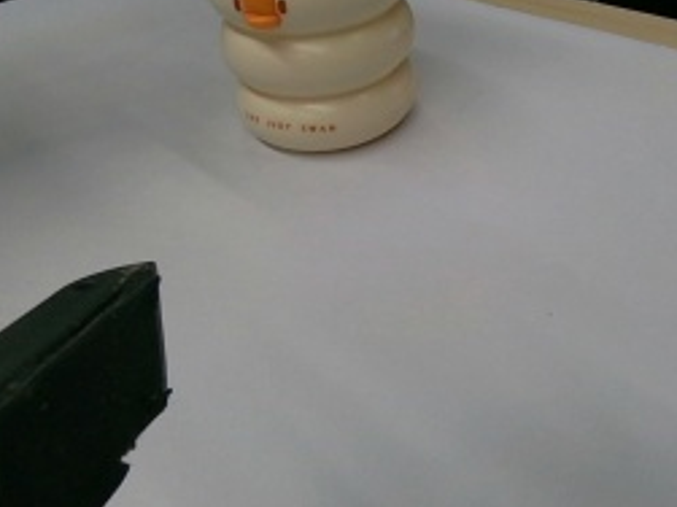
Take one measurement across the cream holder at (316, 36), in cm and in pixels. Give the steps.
Actual size ≈ 9.6 cm
Edges: (221, 36), (413, 29)
Size in the image = √((413 − 221)² + (36 − 29)²) = 192 px
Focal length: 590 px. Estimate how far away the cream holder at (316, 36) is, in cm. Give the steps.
Distance from the camera = focal length × actual size / size in the image = 590 × 9.6 / 192 = 29.5 cm
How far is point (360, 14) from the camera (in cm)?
27.0
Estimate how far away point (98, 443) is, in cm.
7.1
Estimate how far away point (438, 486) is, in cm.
17.6
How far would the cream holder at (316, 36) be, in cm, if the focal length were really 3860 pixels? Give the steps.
Distance from the camera = focal length × actual size / size in the image = 3860 × 9.6 / 192 = 193.0 cm
